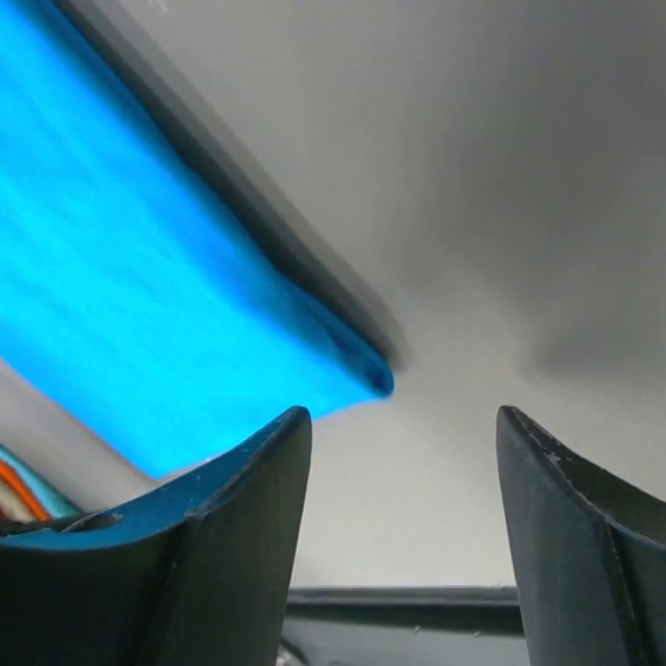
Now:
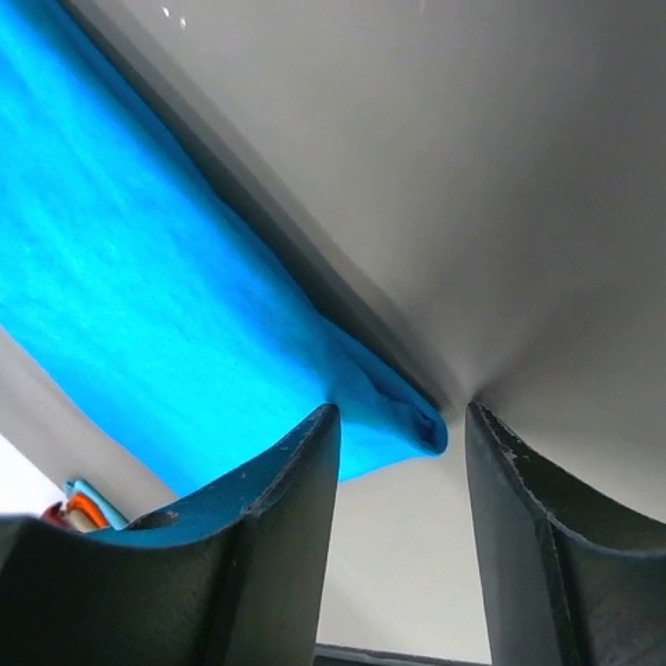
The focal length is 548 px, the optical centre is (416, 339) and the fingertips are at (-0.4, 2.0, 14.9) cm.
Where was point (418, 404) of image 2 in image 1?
[369, 355]
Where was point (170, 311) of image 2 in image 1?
[135, 270]
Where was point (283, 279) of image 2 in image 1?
[249, 244]
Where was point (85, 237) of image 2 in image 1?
[49, 200]
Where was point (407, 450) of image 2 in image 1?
[360, 394]
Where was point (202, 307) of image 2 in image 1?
[169, 266]
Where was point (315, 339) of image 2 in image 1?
[280, 298]
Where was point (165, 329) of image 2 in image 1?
[127, 287]
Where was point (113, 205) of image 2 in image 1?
[84, 170]
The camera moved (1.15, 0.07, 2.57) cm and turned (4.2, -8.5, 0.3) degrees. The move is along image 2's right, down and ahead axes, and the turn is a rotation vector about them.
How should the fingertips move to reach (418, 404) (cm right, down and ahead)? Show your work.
Same point in image 1: (369, 355)
Lens distortion: small
With the camera's turn undone = (369, 355) rotated by (-4.2, 8.5, -0.3) degrees = (451, 395)
Parallax in x = 451 - 418 = 33 px
Pixels from centre = 451 - 416 = 35 px
Depth = (focal length * move right - pixels from centre * move ahead) / parallax = (548 * 1.15 - 35 * 2.57) / 33 = (630.2 - 89.95) / 33 = 540.25 / 33 = 16.4 cm
Right of the camera = (x - centre x) * depth / focal length = (418 - 416) * 16.4 / 548 = 0.1 cm
Down from the camera = (y - centre y) * depth / focal length = (404 - 339) * 16.4 / 548 = 1.9 cm
Offset = (right, down, depth) - fingertips = (0.1, 1.9, 16.4) - (-0.4, 2.0, 14.9) = (0.5, -0.1, 1.5) cm
Is that point where the fingertips would close? maybe
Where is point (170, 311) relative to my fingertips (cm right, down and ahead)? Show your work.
Same point in image 1: (135, 270)
Lens distortion: small
With the camera's turn undone = (135, 270) rotated by (-4.2, 8.5, -0.3) degrees = (232, 315)
Parallax in x = 232 - 170 = 62 px
Pixels from centre = 232 - 416 = -184 px
Depth = (focal length * move right - pixels from centre * move ahead) / parallax = (548 * 1.15 - (-184) * 2.57) / 62 = (630.2 - (-472.88)) / 62 = 1103.08 / 62 = 17.8 cm
Right of the camera = (x - centre x) * depth / focal length = (170 - 416) * 17.8 / 548 = -8.0 cm
Down from the camera = (y - centre y) * depth / focal length = (311 - 339) * 17.8 / 548 = -0.9 cm
Offset = (right, down, depth) - fingertips = (-8.0, -0.9, 17.8) - (-0.4, 2.0, 14.9) = (-7.6, -2.9, 2.9) cm
Is that point where the fingertips would close? no
